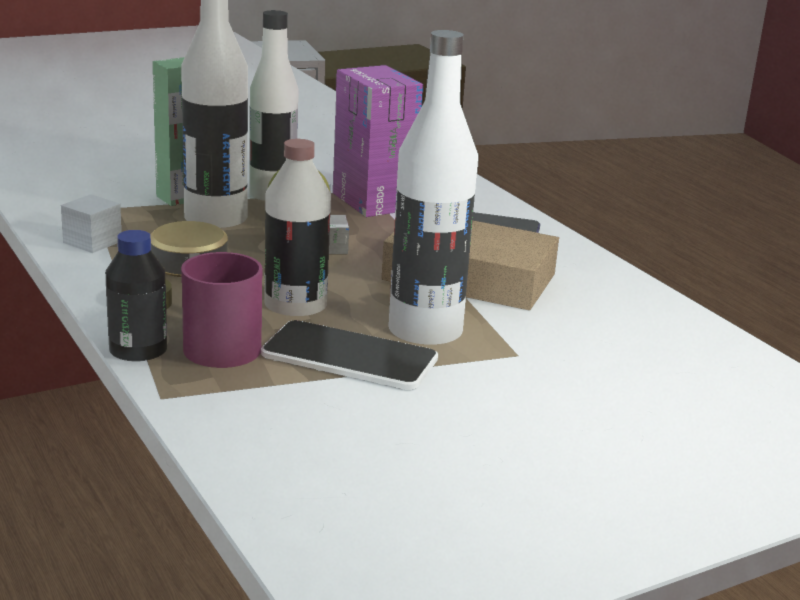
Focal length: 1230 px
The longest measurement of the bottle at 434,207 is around 305 mm.
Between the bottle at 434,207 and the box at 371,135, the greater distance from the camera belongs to the box.
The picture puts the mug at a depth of 1126 mm.
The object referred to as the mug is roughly 114 mm long.
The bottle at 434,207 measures 73 mm across.
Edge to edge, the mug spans 73 mm.
